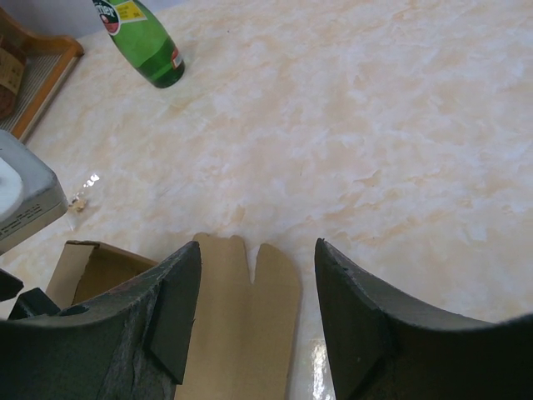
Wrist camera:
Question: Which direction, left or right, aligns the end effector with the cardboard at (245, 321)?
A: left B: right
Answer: A

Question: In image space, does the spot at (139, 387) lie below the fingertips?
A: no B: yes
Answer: B

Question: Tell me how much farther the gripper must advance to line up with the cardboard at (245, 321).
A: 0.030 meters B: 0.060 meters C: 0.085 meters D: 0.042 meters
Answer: A

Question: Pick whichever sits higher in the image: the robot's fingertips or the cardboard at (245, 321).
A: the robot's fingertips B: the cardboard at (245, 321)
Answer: A

